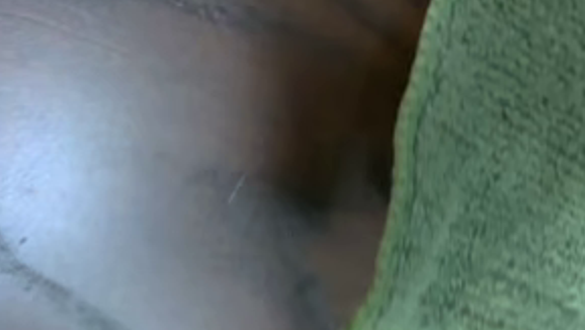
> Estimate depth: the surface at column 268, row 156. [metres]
0.127
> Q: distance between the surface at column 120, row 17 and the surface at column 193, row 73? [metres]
0.015
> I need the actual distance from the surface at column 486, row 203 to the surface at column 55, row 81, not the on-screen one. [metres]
0.083
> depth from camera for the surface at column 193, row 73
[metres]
0.123
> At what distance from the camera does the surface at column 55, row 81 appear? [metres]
0.123
